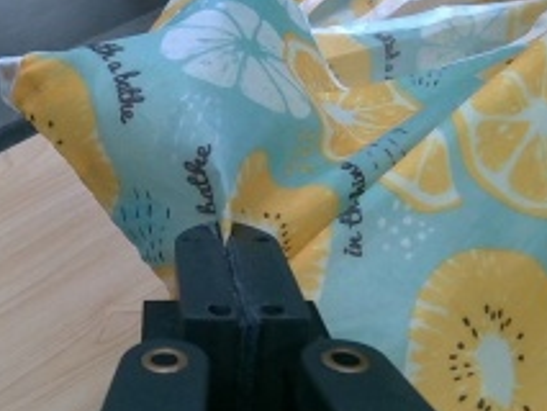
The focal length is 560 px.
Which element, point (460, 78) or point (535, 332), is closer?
point (535, 332)

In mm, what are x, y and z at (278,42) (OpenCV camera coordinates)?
(1, -45, 160)

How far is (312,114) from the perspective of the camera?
0.155m

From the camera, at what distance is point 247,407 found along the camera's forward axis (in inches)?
3.23

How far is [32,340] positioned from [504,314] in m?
0.241

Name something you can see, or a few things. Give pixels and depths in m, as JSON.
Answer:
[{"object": "cloth", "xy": [440, 188], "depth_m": 0.153}]

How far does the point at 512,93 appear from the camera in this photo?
0.584 ft

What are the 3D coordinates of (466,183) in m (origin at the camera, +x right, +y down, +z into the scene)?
(0.049, -0.005, 0.158)

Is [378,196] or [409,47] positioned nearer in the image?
[378,196]

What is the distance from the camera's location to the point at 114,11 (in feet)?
5.523

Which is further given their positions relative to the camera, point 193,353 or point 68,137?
point 68,137

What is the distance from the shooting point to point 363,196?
0.146 m

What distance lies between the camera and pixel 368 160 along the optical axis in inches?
6.11

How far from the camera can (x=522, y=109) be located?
17.8 cm

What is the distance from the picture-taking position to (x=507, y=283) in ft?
0.503

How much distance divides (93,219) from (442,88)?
242 millimetres

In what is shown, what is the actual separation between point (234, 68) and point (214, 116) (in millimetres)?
20

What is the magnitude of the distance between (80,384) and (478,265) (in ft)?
0.687
